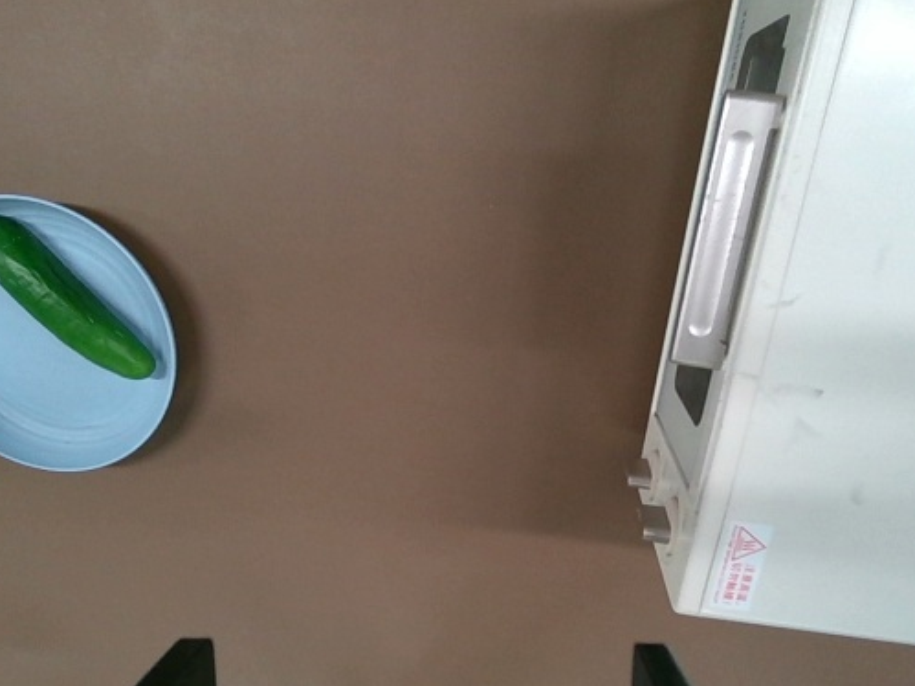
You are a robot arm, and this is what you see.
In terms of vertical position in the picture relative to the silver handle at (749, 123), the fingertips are further down.
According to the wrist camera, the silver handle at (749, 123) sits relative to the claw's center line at 0.159 m up.
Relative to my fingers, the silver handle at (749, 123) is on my right.
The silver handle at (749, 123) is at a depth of 0.327 m.
